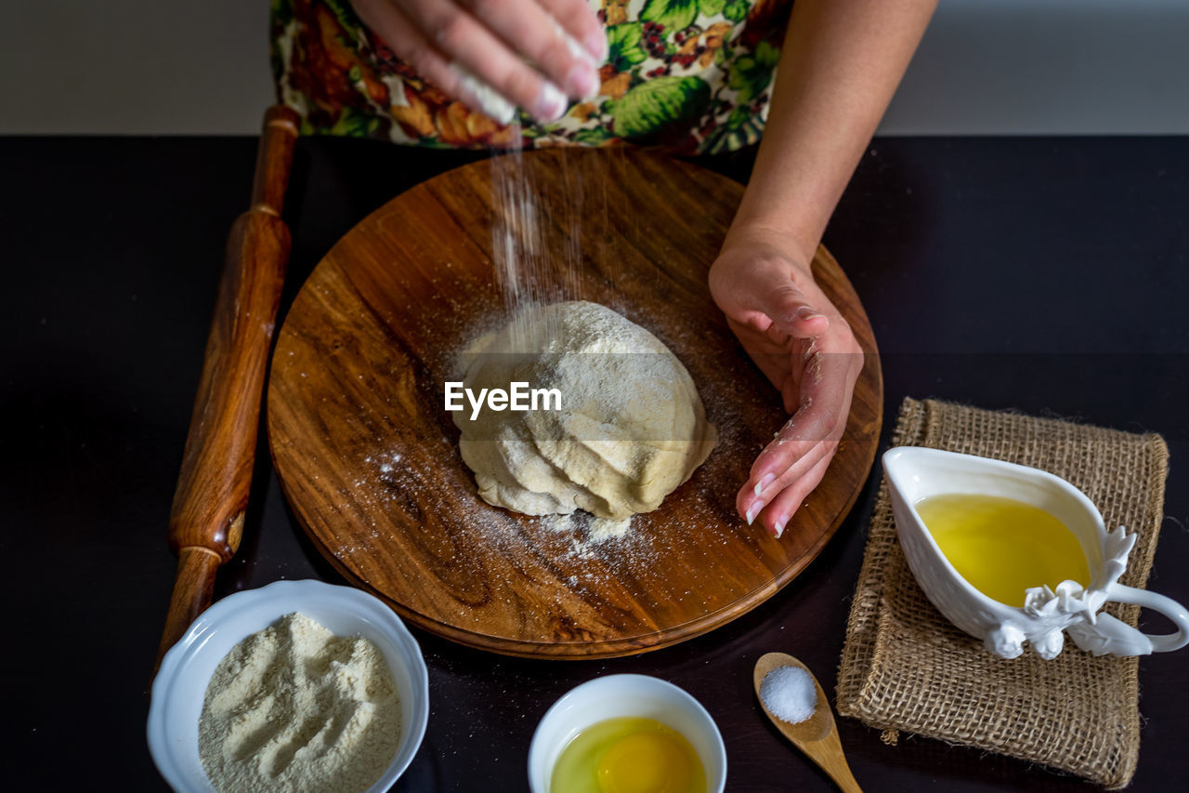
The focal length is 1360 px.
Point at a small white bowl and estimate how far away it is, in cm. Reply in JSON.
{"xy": [251, 619], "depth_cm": 68.8}
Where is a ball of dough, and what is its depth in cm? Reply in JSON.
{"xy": [594, 420], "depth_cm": 74.9}
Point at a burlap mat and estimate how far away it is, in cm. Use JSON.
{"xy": [956, 664], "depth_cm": 69.8}
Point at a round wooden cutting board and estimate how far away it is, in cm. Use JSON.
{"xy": [411, 444], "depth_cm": 77.8}
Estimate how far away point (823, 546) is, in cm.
73.8
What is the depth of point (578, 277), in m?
0.839
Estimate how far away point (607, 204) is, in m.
0.869
